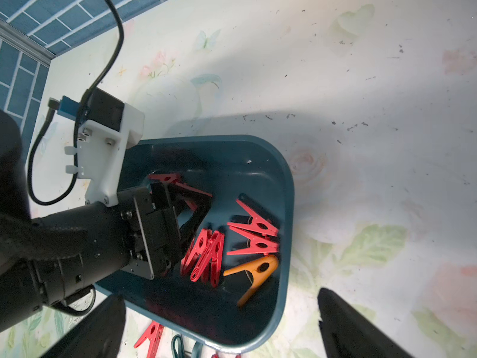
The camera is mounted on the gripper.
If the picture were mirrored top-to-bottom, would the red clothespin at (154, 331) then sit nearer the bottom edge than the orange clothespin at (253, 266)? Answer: no
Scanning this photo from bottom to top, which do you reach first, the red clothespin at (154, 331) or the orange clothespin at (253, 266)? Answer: the red clothespin
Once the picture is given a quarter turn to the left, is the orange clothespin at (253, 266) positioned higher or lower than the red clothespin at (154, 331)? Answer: higher
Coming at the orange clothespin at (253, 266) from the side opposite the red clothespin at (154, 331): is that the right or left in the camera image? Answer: right
